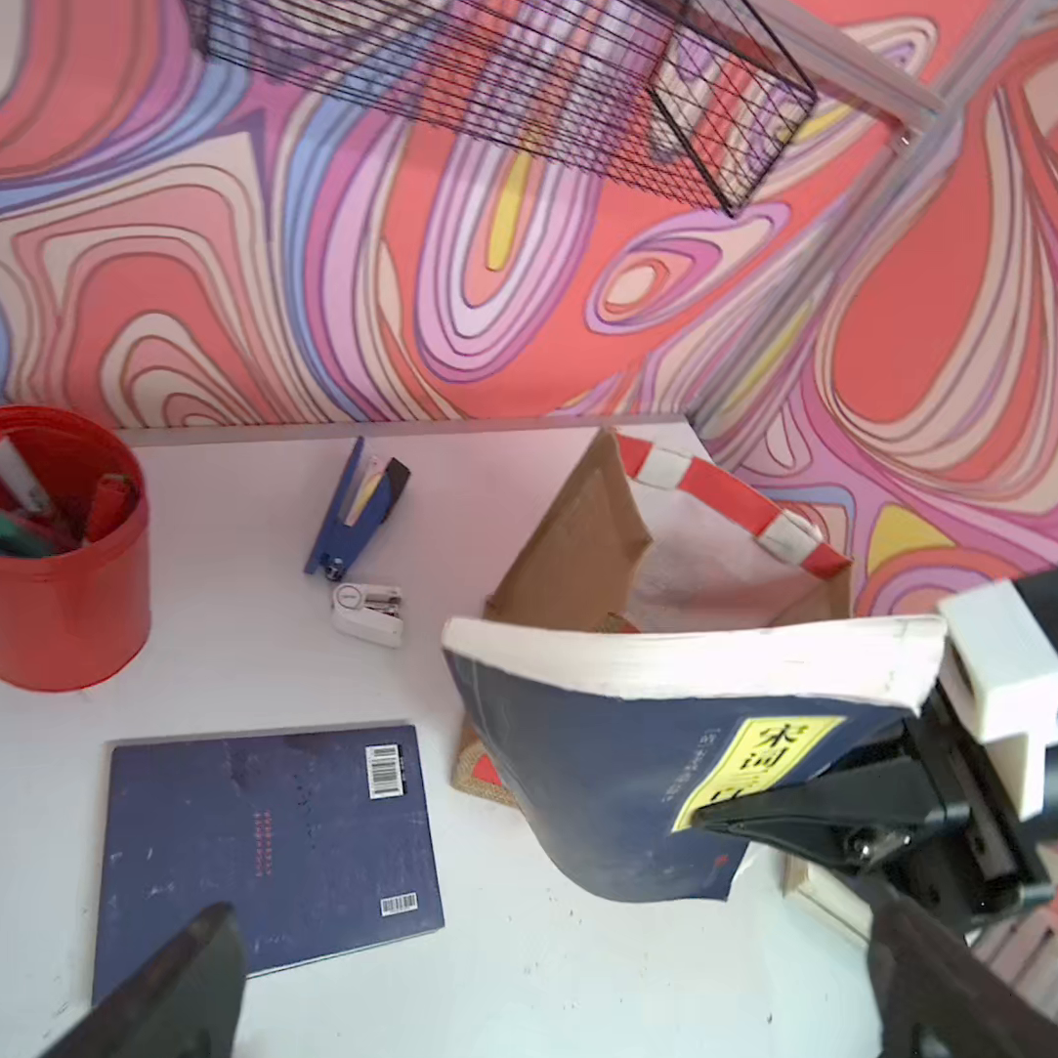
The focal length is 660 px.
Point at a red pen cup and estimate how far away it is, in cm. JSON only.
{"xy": [57, 617], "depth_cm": 38.4}
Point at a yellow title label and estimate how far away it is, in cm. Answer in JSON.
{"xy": [767, 747], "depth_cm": 20.0}
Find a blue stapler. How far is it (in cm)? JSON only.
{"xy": [363, 495], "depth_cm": 63.8}
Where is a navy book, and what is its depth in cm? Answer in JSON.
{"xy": [285, 825], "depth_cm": 46.2}
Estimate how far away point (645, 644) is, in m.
0.183
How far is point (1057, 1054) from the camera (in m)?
0.065
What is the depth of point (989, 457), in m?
0.751
